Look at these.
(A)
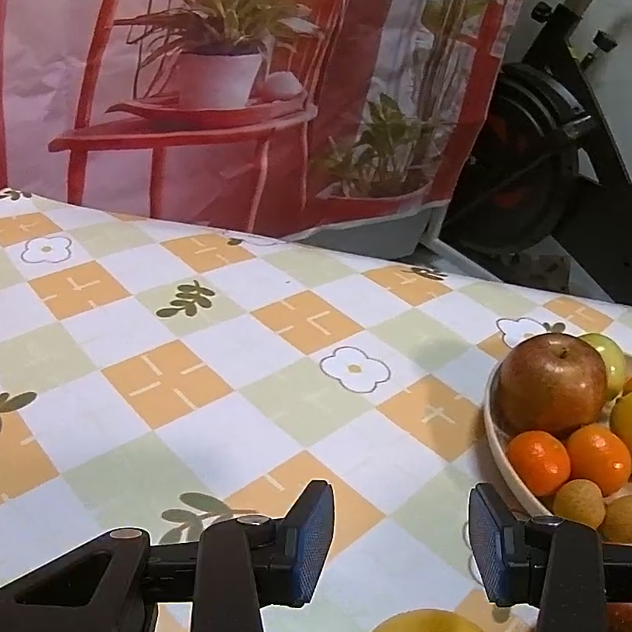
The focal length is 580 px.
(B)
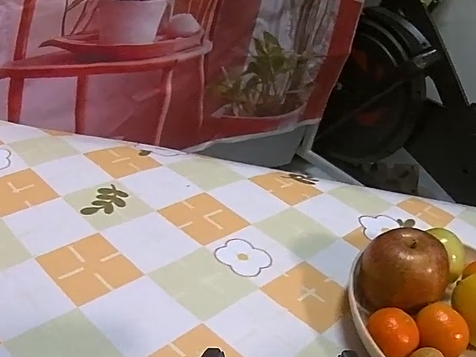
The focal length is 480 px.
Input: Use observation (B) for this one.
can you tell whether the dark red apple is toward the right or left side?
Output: right
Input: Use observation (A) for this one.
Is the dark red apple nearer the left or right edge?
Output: right
